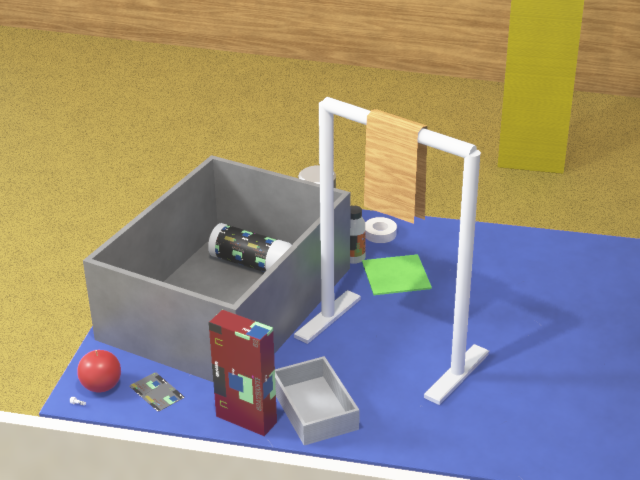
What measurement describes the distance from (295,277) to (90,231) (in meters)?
1.817

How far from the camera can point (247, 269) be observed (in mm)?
2234

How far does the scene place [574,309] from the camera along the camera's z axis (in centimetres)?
212.4

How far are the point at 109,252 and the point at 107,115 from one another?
7.972ft

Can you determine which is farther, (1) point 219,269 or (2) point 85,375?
(1) point 219,269

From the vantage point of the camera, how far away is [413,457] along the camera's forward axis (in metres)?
1.815

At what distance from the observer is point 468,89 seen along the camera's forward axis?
450.5 centimetres

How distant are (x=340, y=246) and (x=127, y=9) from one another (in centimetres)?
296.4

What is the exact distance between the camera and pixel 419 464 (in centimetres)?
180.2

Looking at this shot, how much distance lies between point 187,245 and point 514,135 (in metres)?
1.937

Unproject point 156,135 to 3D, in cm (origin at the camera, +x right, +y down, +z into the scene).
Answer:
(-58.8, -37.6, 422.7)

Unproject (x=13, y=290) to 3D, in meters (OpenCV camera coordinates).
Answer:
(-0.899, 0.148, 3.448)

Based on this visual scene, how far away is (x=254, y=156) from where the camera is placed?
4092mm

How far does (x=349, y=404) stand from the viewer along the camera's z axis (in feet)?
6.138

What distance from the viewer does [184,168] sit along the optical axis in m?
4.029

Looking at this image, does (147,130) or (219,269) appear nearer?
(219,269)

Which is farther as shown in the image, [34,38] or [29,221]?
[34,38]
